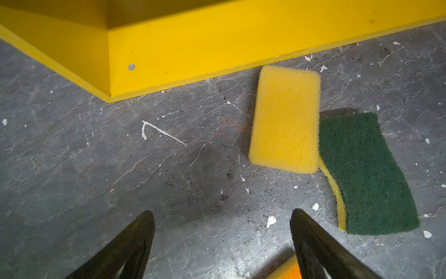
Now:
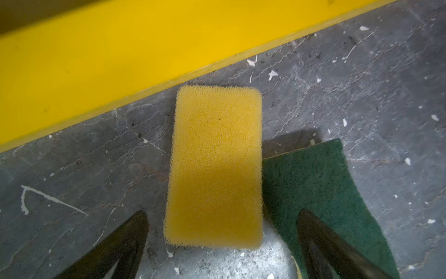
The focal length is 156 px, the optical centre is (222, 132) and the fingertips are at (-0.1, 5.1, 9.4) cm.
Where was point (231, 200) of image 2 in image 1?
[297, 140]
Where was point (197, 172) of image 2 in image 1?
[273, 120]
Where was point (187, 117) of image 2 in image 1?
[267, 85]
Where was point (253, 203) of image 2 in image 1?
[312, 143]
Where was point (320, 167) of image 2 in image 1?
[361, 127]
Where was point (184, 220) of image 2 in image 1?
[264, 149]
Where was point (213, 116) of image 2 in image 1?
[285, 86]
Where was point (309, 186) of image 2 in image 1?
[352, 139]
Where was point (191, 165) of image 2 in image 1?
[269, 115]
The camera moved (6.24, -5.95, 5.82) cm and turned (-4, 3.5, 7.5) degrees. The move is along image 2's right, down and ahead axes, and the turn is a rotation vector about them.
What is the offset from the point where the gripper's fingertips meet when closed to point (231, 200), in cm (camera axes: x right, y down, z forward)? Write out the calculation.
Same point in image 1: (297, 140)
Lens distortion: small
Corrected for the turn = (297, 140) rotated by (4, -3.5, -7.5) degrees = (285, 120)
Shift in y = 120 − 200 = -80 px
Pixels from centre = 120 − 132 = -12 px
Depth = (focal length × move down − pixels from centre × move ahead) / shift = (156 × (-5.95) − (-12) × 5.82) / (-80) = (-928.2 − (-69.84)) / (-80) = -858.36 / (-80) = 10.7 cm
Right of the camera ≈ 0.6 cm
Down from the camera ≈ 4.4 cm
From the fingertips = (right, down, depth) − fingertips = (0.6, 4.4, 10.7) − (-0.1, 5.1, 9.4) = (0.7, -0.7, 1.3) cm
Would closing now pinch that exact spot? maybe
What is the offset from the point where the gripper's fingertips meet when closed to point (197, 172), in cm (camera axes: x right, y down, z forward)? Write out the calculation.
Same point in image 1: (273, 120)
Lens distortion: small
Corrected for the turn = (273, 120) rotated by (4, -3.5, -7.5) degrees = (260, 103)
Shift in y = 103 − 172 = -69 px
Pixels from centre = 103 − 132 = -29 px
Depth = (focal length × move down − pixels from centre × move ahead) / shift = (156 × (-5.95) − (-29) × 5.82) / (-69) = (-928.2 − (-168.78)) / (-69) = -759.42 / (-69) = 11.0 cm
Right of the camera = (x − centre x) × depth / focal length = (197 − 222) × 11.0 / 156 = -1.8 cm
Down from the camera = (y − centre y) × depth / focal length = (172 − 132) × 11.0 / 156 = 2.8 cm
From the fingertips = (right, down, depth) − fingertips = (-1.8, 2.8, 11.0) − (-0.1, 5.1, 9.4) = (-1.7, -2.3, 1.6) cm
Would closing now pinch that exact spot? no
